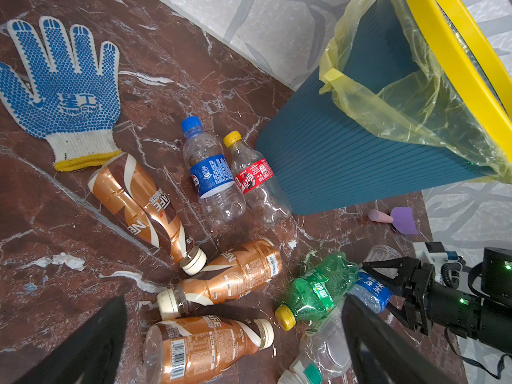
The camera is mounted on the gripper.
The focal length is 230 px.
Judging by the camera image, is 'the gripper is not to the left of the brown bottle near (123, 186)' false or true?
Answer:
true
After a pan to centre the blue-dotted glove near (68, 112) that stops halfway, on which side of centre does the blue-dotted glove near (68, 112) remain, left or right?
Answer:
left
